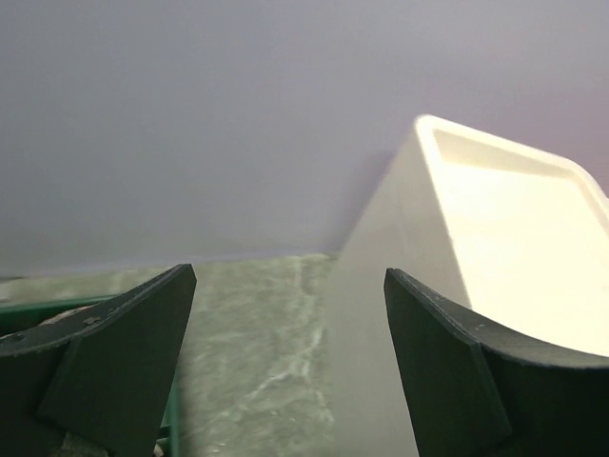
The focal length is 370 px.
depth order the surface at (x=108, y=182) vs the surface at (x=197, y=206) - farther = the surface at (x=197, y=206)
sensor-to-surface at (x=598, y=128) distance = 0.44 m
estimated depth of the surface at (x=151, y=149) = 0.33 m
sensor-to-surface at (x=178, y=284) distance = 0.13 m
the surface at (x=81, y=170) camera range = 0.33 m
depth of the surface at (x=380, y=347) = 0.32 m
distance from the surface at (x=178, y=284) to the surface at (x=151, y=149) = 0.23 m
